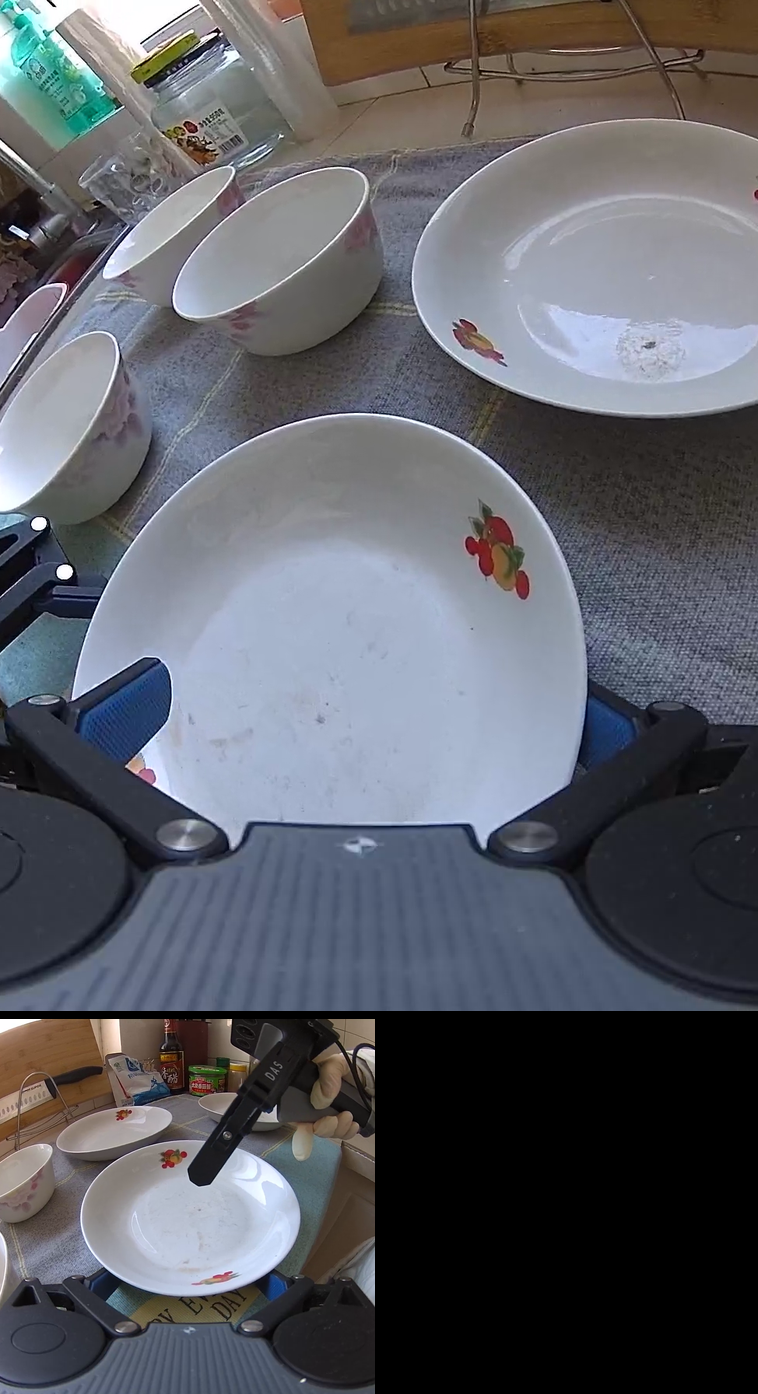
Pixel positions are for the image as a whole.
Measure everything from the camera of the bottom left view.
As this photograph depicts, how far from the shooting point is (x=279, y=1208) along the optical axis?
0.587 ft

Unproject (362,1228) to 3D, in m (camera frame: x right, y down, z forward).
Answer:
(0.509, 0.061, 0.470)

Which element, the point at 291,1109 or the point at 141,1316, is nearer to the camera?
the point at 141,1316

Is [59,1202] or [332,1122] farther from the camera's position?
[59,1202]

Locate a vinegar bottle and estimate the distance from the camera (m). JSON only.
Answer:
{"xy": [171, 1056], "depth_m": 0.474}

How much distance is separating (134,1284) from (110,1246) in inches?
1.97

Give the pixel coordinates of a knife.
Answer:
[15,1102]

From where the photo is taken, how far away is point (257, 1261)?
0.138 m

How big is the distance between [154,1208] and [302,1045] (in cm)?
20.0

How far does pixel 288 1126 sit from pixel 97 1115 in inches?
14.69

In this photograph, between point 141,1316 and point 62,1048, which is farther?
point 62,1048

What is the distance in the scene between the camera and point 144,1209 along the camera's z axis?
0.661 ft

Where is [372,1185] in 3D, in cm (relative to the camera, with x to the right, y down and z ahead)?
(46.0, -5.5, 38.6)

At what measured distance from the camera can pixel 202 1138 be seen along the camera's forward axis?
32.6 centimetres

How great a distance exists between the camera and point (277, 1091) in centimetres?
10.1

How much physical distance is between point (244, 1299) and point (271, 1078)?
0.146 meters

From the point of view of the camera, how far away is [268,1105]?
0.326ft

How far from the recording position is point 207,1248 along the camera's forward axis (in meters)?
0.169

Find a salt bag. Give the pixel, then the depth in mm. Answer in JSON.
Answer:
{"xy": [139, 1080], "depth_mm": 465}

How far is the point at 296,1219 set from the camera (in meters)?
0.149
